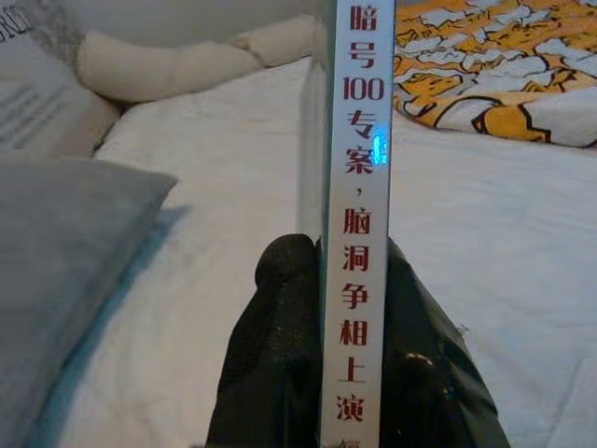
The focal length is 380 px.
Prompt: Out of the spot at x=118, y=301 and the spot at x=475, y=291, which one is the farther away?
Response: The spot at x=118, y=301 is deeper.

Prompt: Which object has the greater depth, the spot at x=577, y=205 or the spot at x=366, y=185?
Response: I think the spot at x=577, y=205.

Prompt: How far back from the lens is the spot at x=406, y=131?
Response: I'd say 23.4 inches.

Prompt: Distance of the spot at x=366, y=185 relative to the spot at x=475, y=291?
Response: I get 12.2 inches.

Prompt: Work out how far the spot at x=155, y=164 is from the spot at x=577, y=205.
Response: That's roughly 24.9 inches.

